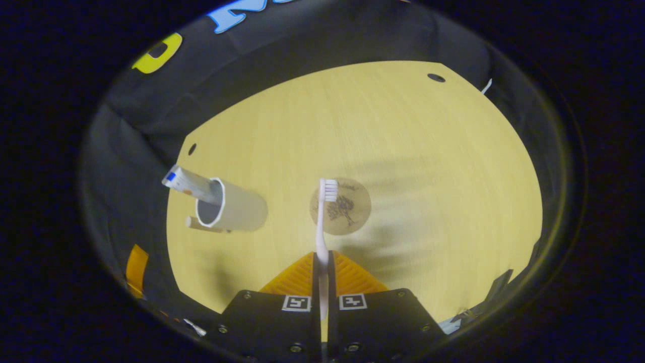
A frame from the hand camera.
Question: Depth to the surface at (254,247), please. Report lengths in metres.
Answer: 0.258m

Question: What's the range from the camera to the surface at (201,174)? Report lengths in metres.
Answer: 0.377m

Question: Please report the distance between the lens and the surface at (266,128). Report lengths in metres.
Answer: 0.350m

Question: distance camera the surface at (330,125)
Report lengths in metres.
Answer: 0.297m

